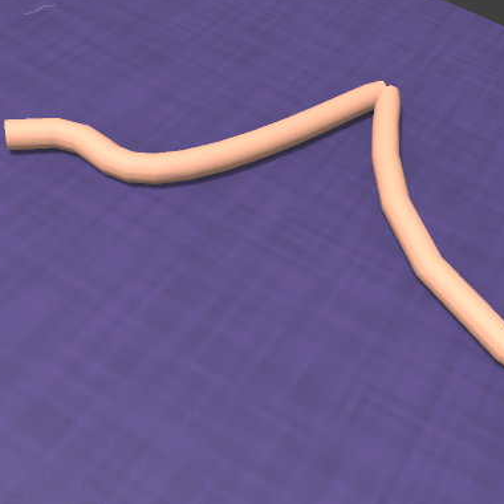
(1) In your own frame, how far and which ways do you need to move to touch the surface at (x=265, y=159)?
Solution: 2.6 cm left; 0.7 cm up; 10.3 cm forward
